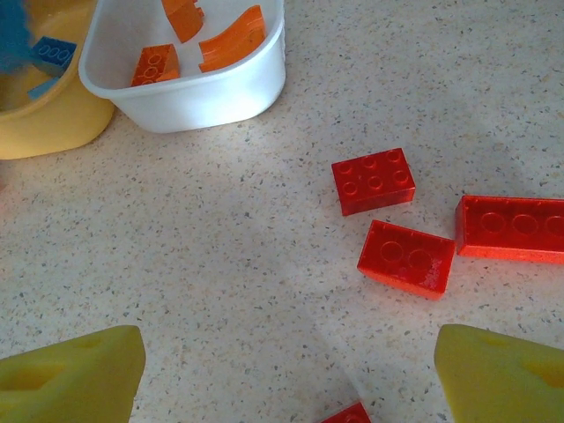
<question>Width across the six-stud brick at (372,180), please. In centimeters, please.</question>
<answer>~4.8 cm</answer>
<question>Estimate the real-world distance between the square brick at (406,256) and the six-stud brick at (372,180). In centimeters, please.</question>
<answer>~5.3 cm</answer>
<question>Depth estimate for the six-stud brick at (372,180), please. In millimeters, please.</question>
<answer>~219 mm</answer>
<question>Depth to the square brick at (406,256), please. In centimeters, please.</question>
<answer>~19.5 cm</answer>
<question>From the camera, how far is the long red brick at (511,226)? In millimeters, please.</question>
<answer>~189 mm</answer>
